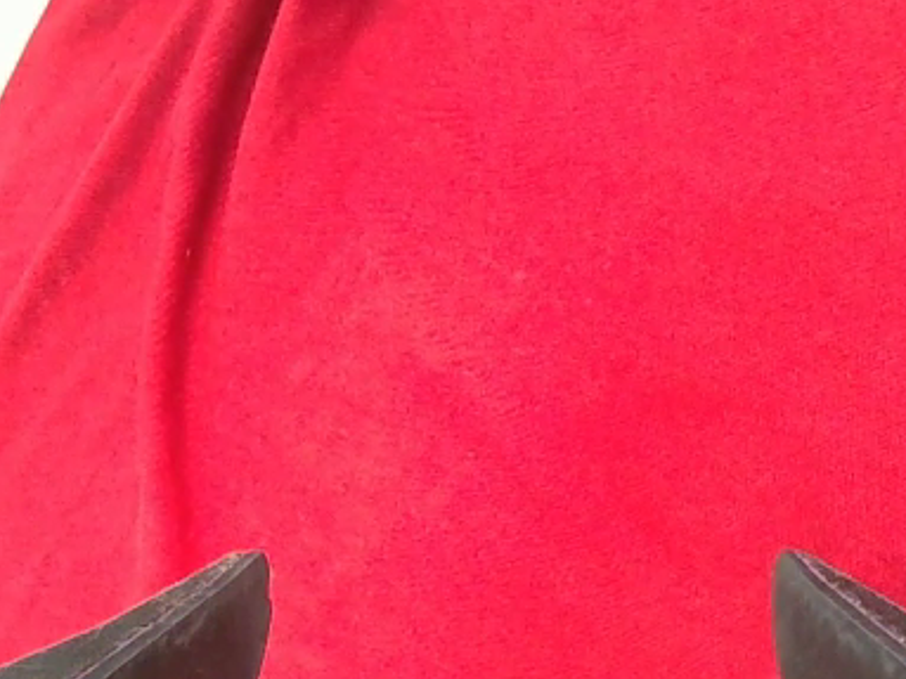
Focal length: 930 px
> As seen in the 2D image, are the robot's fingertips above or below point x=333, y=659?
Above.
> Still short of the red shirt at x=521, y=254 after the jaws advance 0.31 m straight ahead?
No.
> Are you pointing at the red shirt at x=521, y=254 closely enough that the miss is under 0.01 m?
No.
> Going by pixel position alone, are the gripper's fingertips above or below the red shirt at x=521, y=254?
Below.
